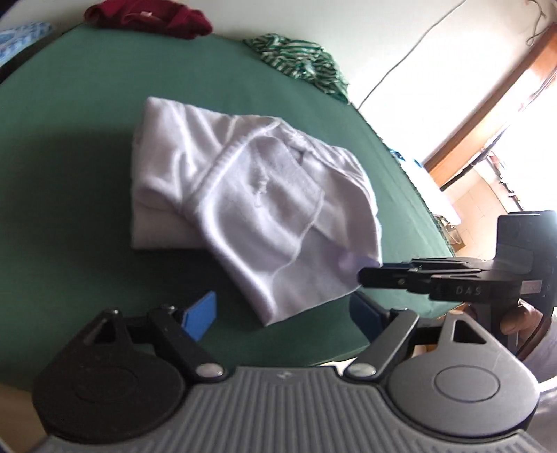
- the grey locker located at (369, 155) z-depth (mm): grey locker not found
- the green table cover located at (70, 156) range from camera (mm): 157
